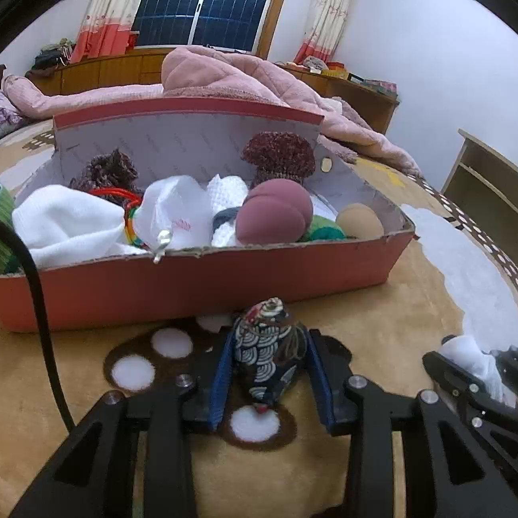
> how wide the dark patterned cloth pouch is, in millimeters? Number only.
35
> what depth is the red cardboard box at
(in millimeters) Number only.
199
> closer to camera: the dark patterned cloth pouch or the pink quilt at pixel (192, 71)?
dark patterned cloth pouch
